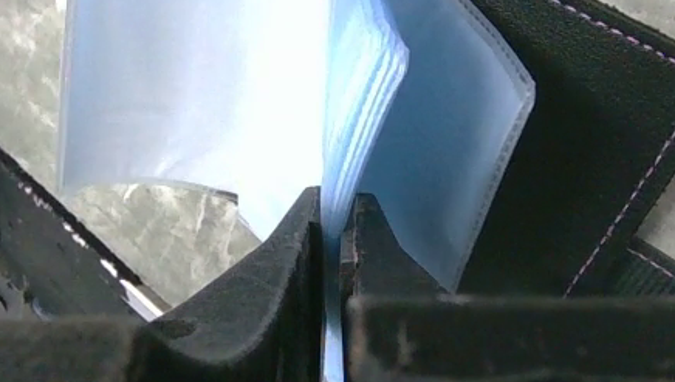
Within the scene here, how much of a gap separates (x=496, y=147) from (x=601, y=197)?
0.079ft

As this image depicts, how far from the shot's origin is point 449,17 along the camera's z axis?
127 mm

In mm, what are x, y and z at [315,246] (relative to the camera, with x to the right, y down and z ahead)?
(-4, 9, 113)

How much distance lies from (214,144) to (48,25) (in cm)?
11.6

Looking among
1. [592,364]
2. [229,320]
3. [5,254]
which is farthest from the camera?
[5,254]

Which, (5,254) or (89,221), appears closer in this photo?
(89,221)

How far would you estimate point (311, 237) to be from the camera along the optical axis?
115mm

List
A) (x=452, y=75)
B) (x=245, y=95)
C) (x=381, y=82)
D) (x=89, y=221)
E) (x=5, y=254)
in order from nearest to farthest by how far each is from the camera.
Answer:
(x=381, y=82) < (x=452, y=75) < (x=245, y=95) < (x=89, y=221) < (x=5, y=254)

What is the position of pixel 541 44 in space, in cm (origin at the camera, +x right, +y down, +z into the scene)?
(4.0, -2.9, 12.8)

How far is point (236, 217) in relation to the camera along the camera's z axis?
221mm

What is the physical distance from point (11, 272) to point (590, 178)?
11.94 inches

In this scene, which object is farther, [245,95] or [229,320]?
[245,95]

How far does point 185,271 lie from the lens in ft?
0.826

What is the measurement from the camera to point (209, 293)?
0.302 ft

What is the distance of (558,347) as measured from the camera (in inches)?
1.32

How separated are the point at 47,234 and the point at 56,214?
1.6 centimetres

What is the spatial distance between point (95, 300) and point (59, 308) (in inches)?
1.32

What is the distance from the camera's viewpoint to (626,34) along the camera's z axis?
0.118 metres

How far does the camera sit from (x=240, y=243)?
224mm

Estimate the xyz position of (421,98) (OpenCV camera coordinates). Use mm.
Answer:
(17, -19, 133)

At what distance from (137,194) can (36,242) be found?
9.7 cm

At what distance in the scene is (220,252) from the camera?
23.3 centimetres
